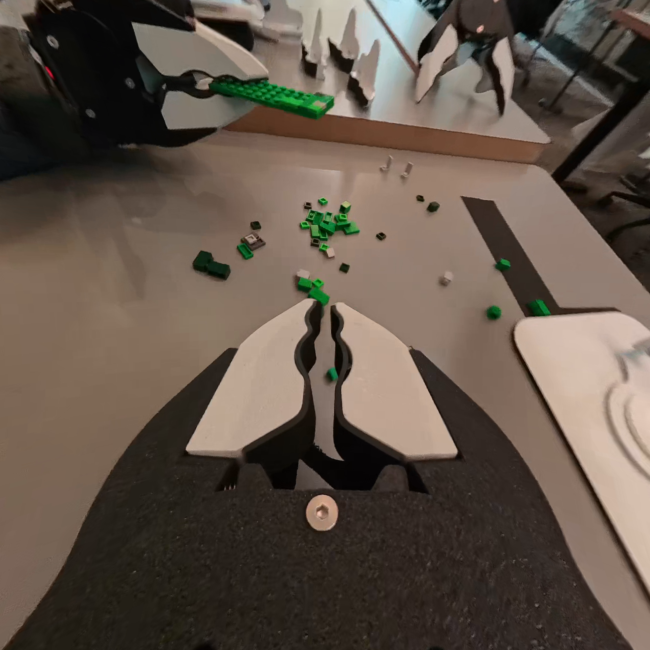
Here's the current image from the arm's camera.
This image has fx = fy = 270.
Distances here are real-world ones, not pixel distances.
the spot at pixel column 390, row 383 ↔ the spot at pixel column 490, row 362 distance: 19.7 cm
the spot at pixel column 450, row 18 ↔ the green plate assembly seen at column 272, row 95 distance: 35.9 cm
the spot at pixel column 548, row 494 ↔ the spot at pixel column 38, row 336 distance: 36.4 cm
